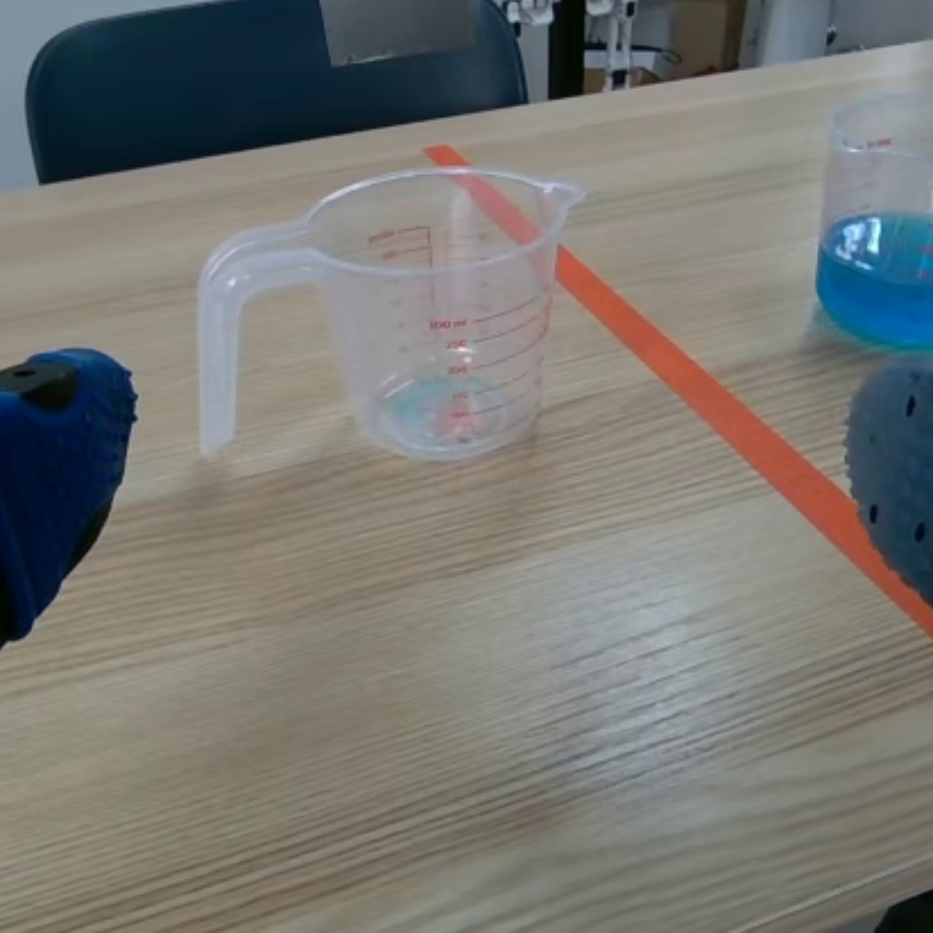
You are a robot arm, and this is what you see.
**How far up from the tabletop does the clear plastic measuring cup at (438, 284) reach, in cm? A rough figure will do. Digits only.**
9

